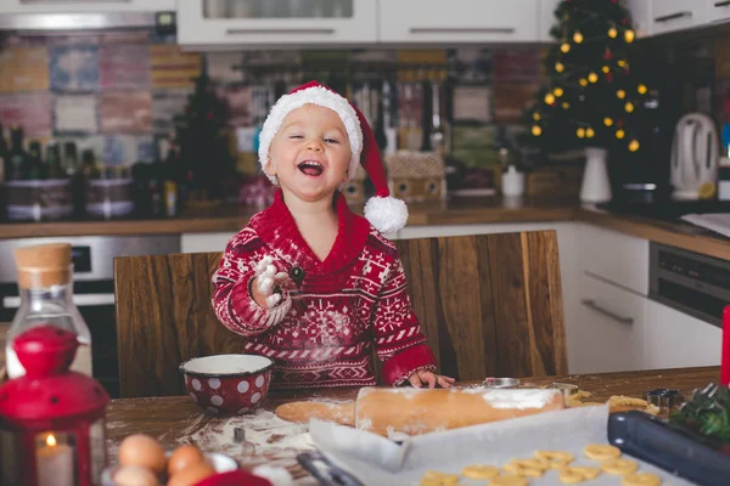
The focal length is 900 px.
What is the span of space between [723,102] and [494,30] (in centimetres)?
75

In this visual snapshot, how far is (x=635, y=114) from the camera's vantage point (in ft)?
9.12

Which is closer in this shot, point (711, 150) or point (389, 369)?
point (389, 369)

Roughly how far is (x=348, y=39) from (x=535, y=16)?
0.61 meters

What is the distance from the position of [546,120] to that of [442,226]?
0.53m

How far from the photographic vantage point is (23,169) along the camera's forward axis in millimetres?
2875

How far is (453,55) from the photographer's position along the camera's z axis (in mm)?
3217

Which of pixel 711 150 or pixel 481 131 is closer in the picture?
pixel 711 150

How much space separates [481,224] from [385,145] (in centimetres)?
62

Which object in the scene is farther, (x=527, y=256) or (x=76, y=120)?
(x=76, y=120)

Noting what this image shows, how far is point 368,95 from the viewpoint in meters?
3.15

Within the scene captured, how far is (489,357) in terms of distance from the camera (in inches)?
60.8

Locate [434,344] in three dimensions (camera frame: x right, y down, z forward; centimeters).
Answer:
(12, 17, 154)

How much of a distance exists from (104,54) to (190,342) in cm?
197

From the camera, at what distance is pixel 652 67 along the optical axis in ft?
10.2

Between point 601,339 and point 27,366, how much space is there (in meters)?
2.14

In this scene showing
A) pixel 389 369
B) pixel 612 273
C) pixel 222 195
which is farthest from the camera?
pixel 222 195

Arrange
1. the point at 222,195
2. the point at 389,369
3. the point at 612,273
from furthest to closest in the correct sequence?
the point at 222,195 > the point at 612,273 > the point at 389,369

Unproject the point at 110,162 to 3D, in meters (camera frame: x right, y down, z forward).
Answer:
(-0.90, -0.28, 3.15)

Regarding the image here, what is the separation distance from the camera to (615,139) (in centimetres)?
285

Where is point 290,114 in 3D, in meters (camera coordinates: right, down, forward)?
(-0.11, -0.19, 1.34)

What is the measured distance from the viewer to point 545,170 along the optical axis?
320cm

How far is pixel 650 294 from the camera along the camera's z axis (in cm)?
228
